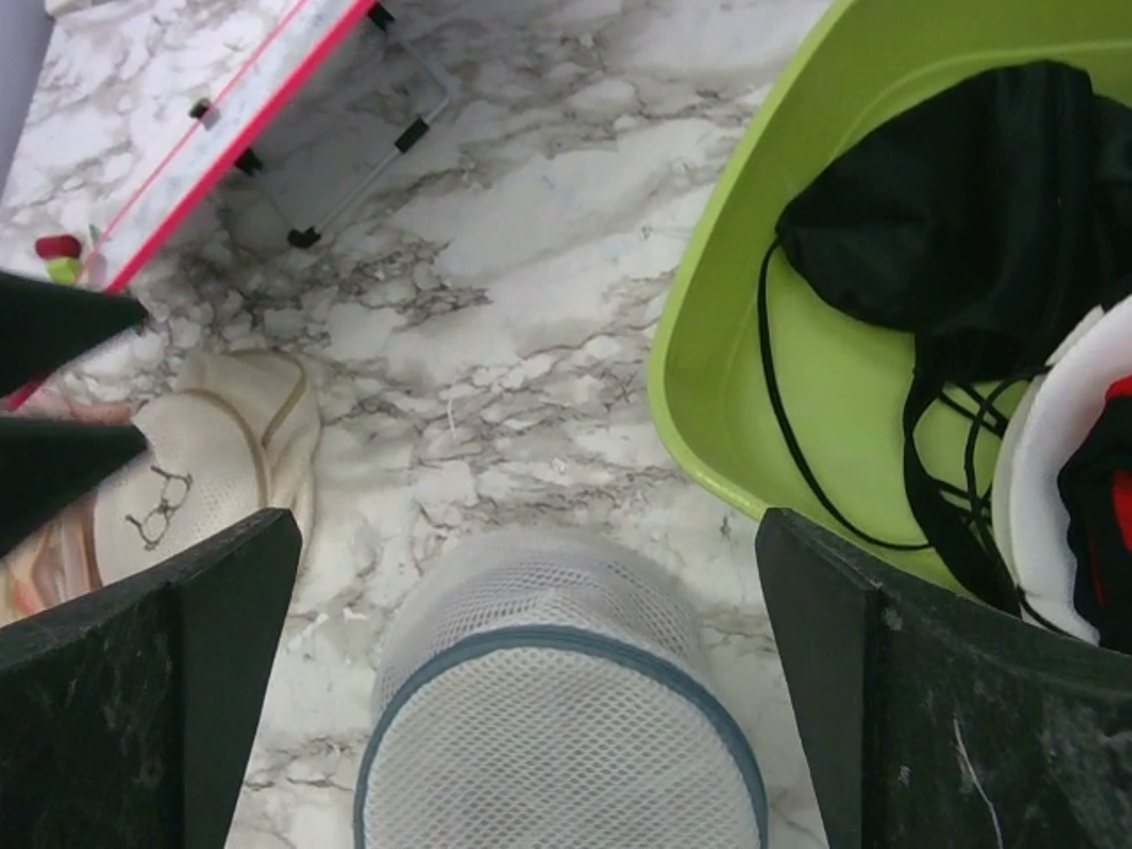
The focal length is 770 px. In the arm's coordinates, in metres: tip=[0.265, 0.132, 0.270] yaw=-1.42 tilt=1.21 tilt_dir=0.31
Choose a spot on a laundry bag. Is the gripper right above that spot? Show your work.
Laundry bag: at (559, 741)
Spot straight below the gripper: (748, 610)
Gap right in the picture ~ -0.055 m
Gap up in the picture ~ -0.053 m
Picture right, in the arm's axes = (cos(yaw), sin(yaw)) = (cos(-1.42), sin(-1.42)) = (0.150, -0.989)
Picture up, in the arm's axes = (-sin(yaw), cos(yaw)) = (0.989, 0.150)
Move = gap right * picture right + gap up * picture up = -0.055 * (0.150, -0.989) + (-0.053) * (0.989, 0.150) = (-0.061, 0.046) m
Goal = tip + move = (0.265, 0.132) + (-0.061, 0.046) = (0.204, 0.178) m
Distance to move = sqrt((-0.061)**2 + 0.046**2) = 0.076 m
Lined up (within 0.02 m)? 0.076 >= 0.02, so no
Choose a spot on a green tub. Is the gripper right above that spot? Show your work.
Green tub: at (887, 52)
Spot straight below the gripper: (748, 610)
Gap right in the picture ~ 0.098 m
Gap up in the picture ~ 0.256 m
Picture right, in the arm's axes = (cos(yaw), sin(yaw)) = (cos(-1.42), sin(-1.42)) = (0.150, -0.989)
Picture up, in the arm's axes = (-sin(yaw), cos(yaw)) = (0.989, 0.150)
Move = gap right * picture right + gap up * picture up = 0.098 * (0.150, -0.989) + 0.256 * (0.989, 0.150) = (0.268, -0.059) m
Goal = tip + move = (0.265, 0.132) + (0.268, -0.059) = (0.533, 0.073) m
Distance to move = sqrt(0.268**2 + (-0.059)**2) = 0.274 m
Lined up (within 0.02 m)? 0.274 >= 0.02, so no
